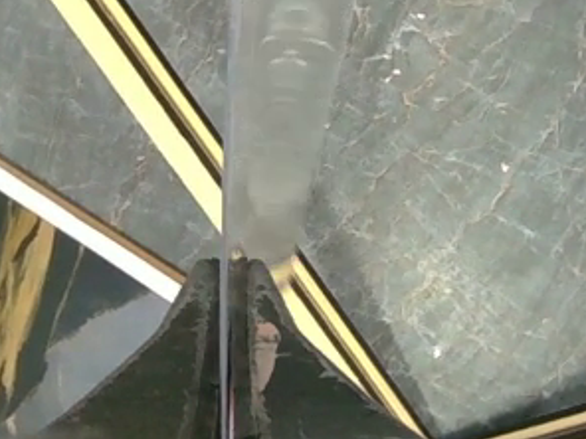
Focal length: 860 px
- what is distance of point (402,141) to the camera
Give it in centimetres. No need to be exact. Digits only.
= 46
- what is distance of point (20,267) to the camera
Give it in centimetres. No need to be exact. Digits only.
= 53
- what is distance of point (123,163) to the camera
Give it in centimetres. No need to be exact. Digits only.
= 50
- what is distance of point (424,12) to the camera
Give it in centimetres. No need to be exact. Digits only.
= 45
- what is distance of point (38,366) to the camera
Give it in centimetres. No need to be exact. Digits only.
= 54
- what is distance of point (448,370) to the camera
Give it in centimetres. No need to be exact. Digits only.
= 47
